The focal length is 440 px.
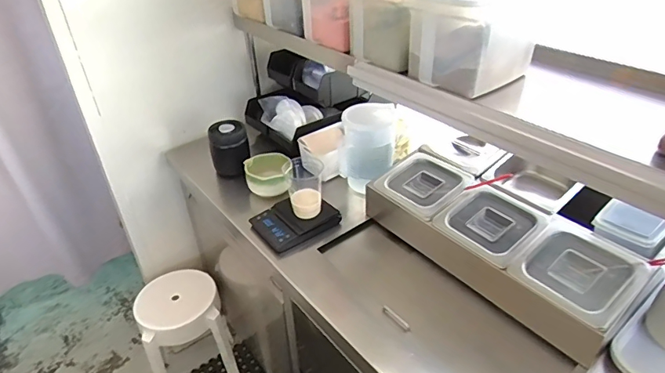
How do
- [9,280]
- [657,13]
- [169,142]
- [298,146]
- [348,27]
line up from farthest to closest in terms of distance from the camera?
[9,280], [169,142], [298,146], [348,27], [657,13]

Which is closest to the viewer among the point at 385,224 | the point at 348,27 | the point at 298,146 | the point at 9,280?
the point at 348,27

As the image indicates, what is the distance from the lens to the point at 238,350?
1675 millimetres

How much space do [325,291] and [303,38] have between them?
0.569 metres

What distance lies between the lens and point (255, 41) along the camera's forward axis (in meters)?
1.258

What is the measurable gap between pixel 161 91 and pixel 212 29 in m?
0.223

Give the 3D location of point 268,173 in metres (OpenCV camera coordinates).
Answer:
(-0.156, -0.032, 1.087)

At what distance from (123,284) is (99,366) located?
1.276 feet

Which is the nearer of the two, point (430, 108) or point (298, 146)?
point (430, 108)

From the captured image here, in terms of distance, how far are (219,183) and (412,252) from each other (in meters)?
0.546

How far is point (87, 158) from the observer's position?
1.595 meters

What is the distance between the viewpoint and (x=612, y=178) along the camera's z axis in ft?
1.936

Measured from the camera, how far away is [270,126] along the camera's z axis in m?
1.219

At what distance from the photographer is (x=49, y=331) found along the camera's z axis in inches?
67.59

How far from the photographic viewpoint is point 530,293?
756 mm

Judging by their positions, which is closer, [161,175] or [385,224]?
[385,224]

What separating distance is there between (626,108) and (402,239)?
499 mm

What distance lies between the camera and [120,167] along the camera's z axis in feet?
4.126

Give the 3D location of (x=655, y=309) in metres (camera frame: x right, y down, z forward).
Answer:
(0.539, 0.205, 0.743)

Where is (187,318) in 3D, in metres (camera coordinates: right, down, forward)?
(-0.432, 0.395, 1.330)

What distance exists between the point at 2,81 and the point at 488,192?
1326mm

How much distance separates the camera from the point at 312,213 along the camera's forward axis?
1003 millimetres

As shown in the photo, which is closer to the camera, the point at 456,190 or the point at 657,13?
the point at 657,13
